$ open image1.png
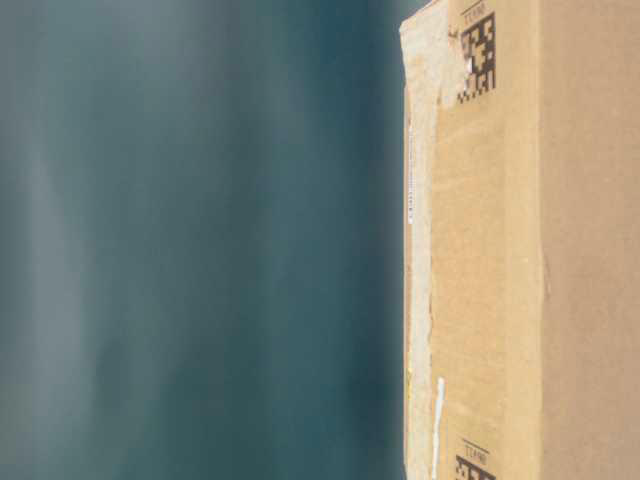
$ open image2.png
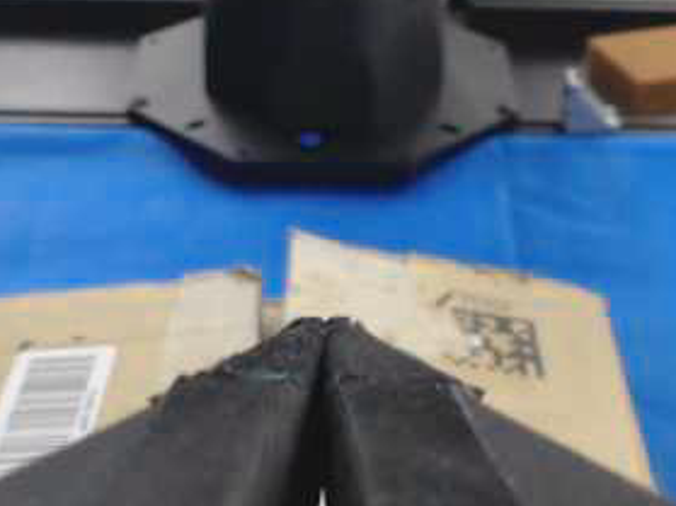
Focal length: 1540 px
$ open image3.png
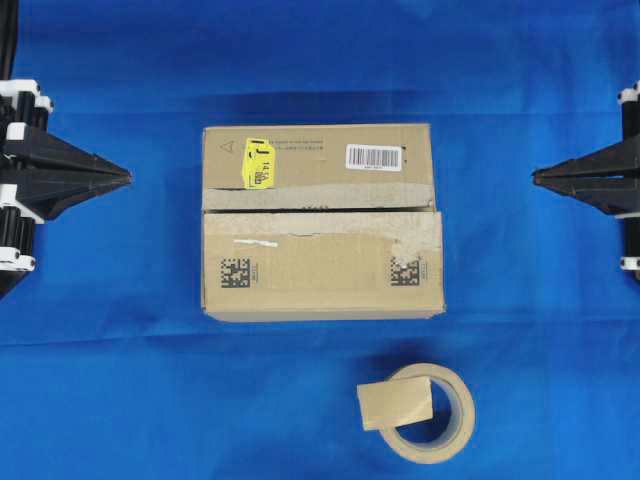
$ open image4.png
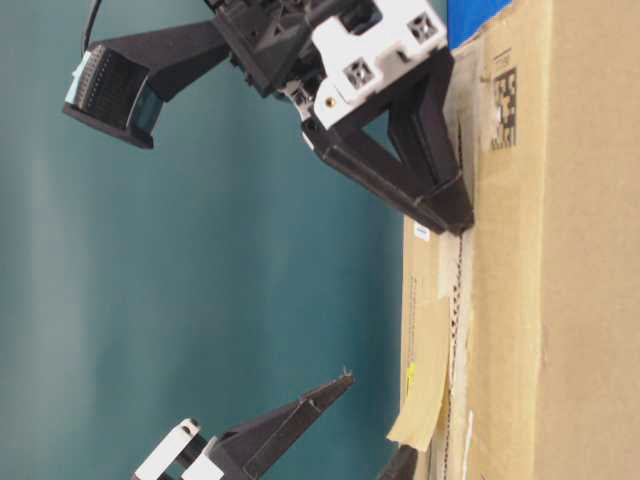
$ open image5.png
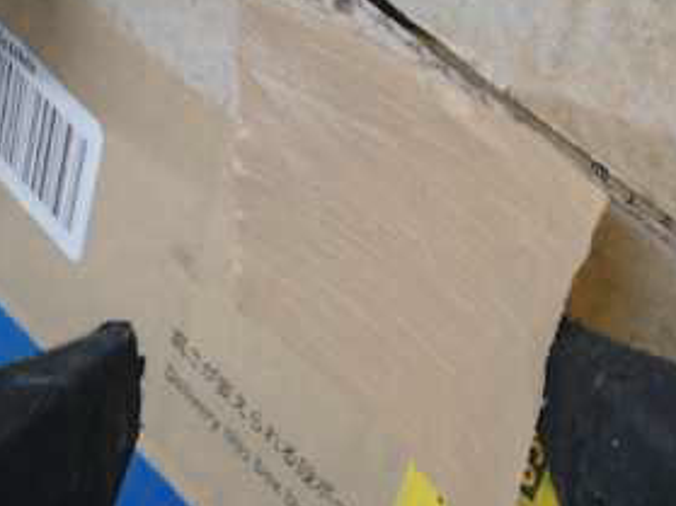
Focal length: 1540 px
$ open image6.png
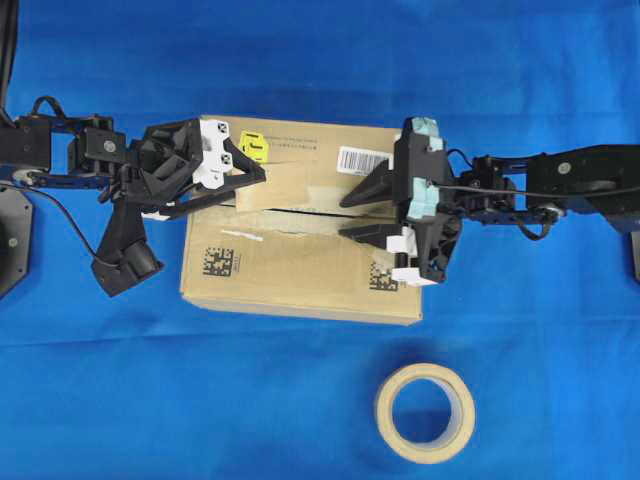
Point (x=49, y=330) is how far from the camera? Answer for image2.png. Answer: About 46 cm.
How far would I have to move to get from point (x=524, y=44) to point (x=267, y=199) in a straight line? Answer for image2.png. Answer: About 25 cm.
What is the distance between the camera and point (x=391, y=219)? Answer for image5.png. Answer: About 21 cm.
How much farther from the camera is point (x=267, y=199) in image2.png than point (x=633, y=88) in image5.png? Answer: 55 cm.
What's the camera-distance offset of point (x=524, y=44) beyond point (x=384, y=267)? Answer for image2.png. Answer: About 42 cm.
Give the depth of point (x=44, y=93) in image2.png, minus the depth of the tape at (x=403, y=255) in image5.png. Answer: 63 cm.
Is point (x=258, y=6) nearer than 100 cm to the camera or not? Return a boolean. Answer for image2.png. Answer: True
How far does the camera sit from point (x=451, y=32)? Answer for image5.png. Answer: About 19 cm.
